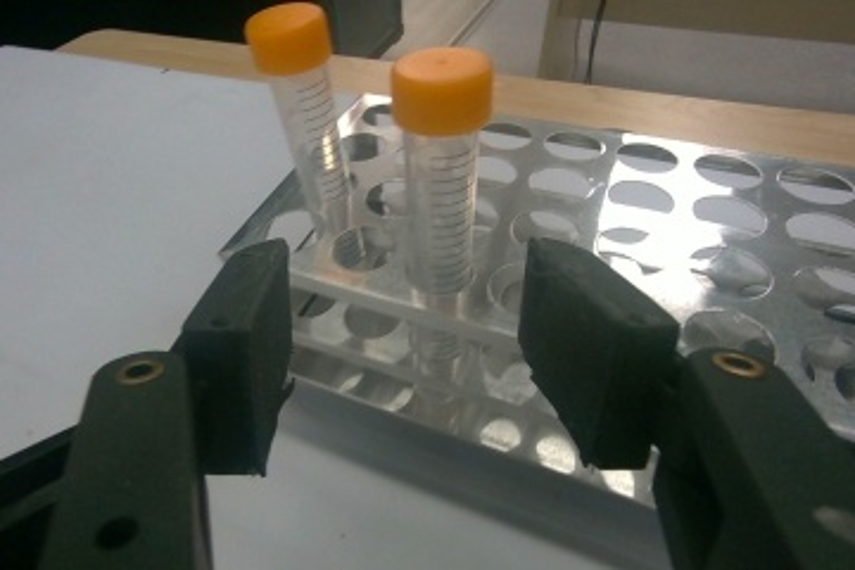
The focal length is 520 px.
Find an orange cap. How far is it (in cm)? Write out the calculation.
Location: (442, 77)
Endpoints: (393, 91), (490, 91)
Apparent size = 490 - 393 = 97 px
True size ≈ 1.9 cm
Distance from the camera = focal length * true size / apparent size = 520 * 1.9 / 97 = 10.2 cm
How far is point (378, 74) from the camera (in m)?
0.425
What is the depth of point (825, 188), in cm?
15.1
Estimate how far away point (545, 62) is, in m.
1.468
